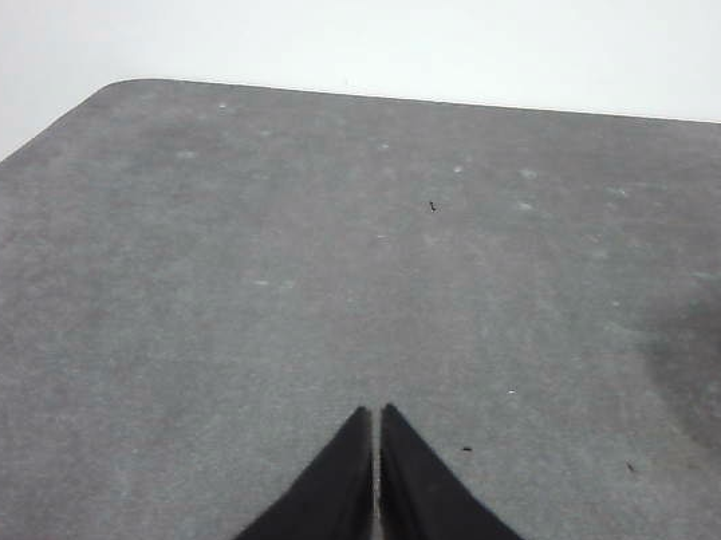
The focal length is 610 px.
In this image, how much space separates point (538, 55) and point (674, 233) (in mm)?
292

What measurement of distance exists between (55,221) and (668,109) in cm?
63.4

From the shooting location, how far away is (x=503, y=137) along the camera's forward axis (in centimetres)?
61.6

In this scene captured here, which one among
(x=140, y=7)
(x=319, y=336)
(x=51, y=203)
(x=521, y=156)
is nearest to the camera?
(x=319, y=336)

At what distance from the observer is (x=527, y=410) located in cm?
29.2

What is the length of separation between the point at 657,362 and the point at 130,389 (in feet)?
0.893

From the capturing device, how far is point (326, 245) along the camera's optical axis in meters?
0.410

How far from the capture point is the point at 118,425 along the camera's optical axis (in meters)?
0.269

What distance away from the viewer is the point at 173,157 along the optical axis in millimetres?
516

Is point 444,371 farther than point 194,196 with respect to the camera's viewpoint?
No

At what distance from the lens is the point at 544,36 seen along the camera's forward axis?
2.140 feet

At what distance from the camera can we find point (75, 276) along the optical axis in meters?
0.361

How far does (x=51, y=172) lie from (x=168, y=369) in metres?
0.256

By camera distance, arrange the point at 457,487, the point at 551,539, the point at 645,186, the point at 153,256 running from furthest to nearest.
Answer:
the point at 645,186 > the point at 153,256 > the point at 551,539 > the point at 457,487

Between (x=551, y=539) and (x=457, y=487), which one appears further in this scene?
(x=551, y=539)

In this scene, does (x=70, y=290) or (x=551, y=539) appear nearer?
(x=551, y=539)

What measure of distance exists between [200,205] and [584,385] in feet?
0.947

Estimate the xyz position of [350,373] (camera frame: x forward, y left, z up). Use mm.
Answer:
(306, 5, -52)

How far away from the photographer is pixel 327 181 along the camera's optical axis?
1.633 ft

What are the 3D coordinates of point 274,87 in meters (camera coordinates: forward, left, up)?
(0.695, 0.097, 0.206)

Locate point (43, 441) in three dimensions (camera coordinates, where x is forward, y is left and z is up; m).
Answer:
(0.259, 0.133, -0.072)

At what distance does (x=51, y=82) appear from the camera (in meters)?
0.697

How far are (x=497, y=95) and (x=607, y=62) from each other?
12.1 cm
